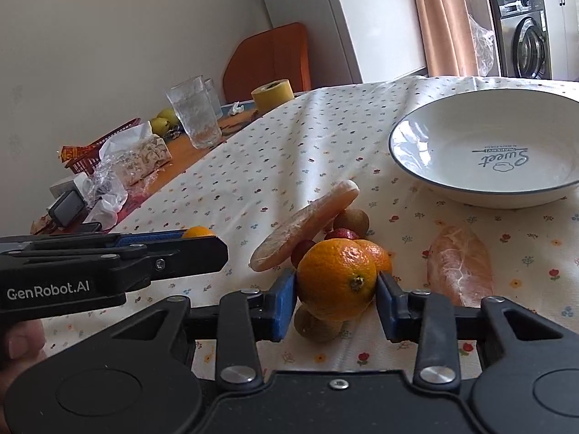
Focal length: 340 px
> Longest side of the long pomelo segment — how long?
A: 17.4 cm
B: 9.3 cm
C: 4.9 cm
B
> The long pomelo segment — how wide is it in reality? I need it in centimeters.
2.1 cm
> How far is the red basket from where the picture was taken?
A: 187.3 cm
B: 108.2 cm
C: 62.5 cm
D: 324.2 cm
C
> Is the white bowl or the mandarin the nearer one?
A: the white bowl
B: the mandarin
B
